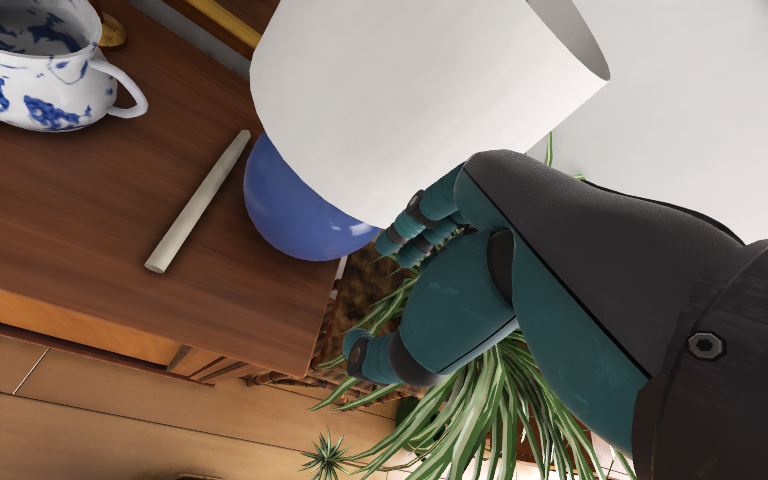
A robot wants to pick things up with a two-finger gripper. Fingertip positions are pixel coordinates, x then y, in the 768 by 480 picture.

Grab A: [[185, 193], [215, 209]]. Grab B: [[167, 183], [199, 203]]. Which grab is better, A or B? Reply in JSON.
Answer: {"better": "A", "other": "finger_hits_object"}

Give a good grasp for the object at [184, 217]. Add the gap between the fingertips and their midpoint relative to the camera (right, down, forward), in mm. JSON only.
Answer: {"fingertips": [[192, 185], [221, 199]], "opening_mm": 42, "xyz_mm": [-259, -70, 454]}

